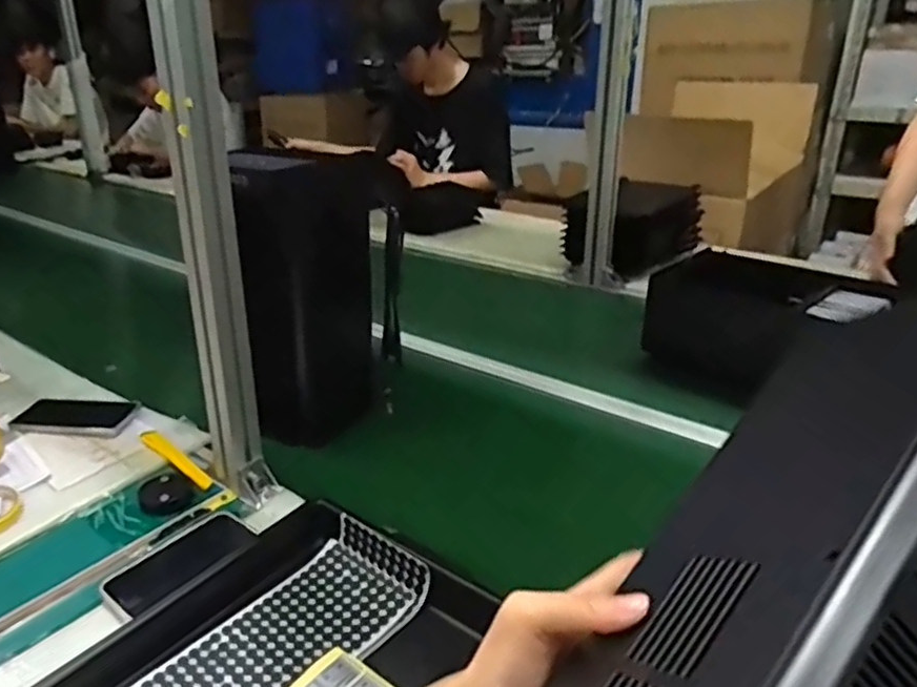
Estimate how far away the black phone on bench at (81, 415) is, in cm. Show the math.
Edges: (15, 416), (130, 420)
Actual size ≈ 15.7 cm
Apparent size = √((130 - 15)² + (420 - 416)²) = 115 px
Focal length ≈ 730 px
Distance = focal length × actual size / apparent size = 730 × 15.7 / 115 = 99.7 cm
